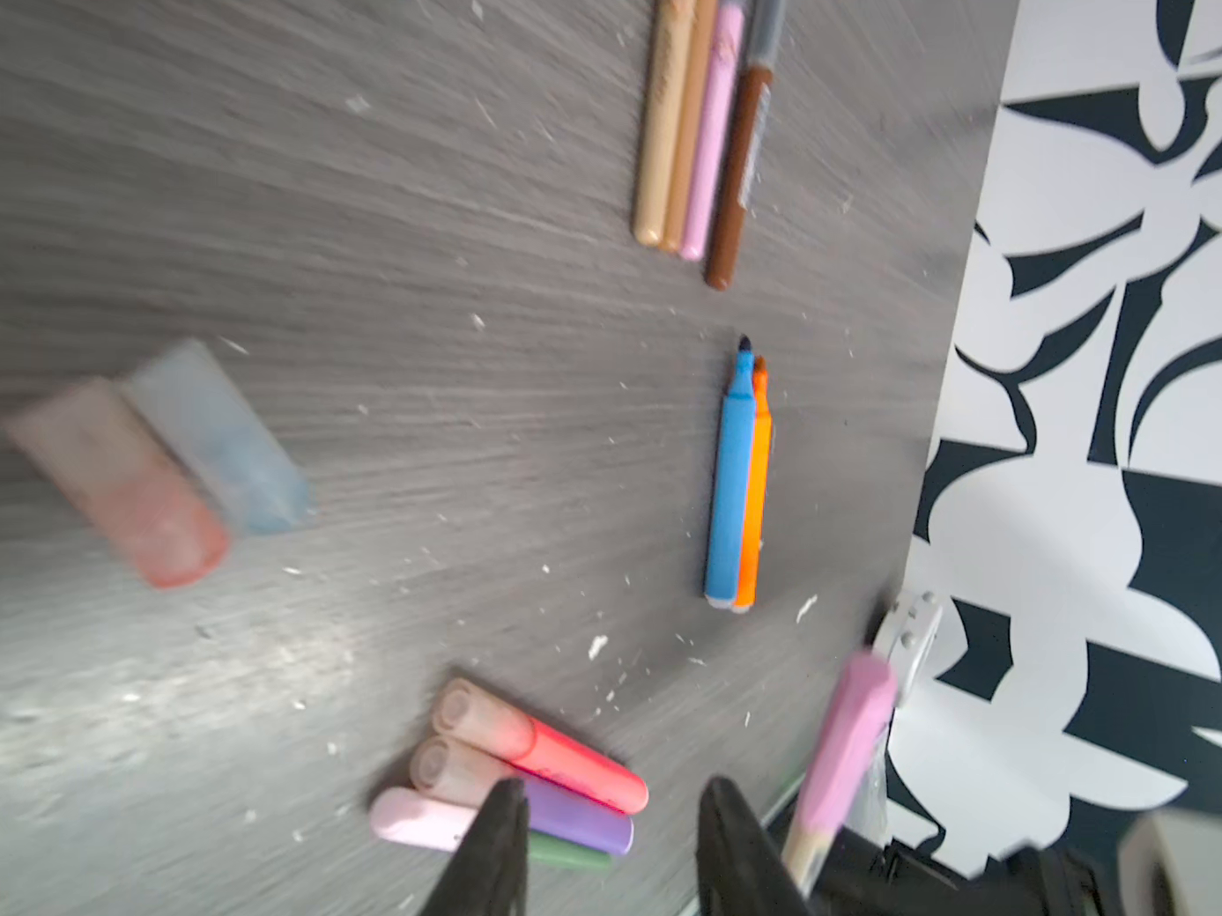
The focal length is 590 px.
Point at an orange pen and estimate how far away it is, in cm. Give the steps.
Pixel: (760, 376)
Endpoints: (744, 612), (765, 367)
Apparent size = √((765 - 744)² + (612 - 367)²) = 246 px
Actual size ≈ 11.7 cm
Distance = focal length · actual size / apparent size = 590 · 11.7 / 246 = 28.1 cm
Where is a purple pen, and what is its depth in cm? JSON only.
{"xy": [731, 12], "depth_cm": 20.8}
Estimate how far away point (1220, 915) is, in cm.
12.6
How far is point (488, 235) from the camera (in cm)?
16.5
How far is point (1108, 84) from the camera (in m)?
0.561
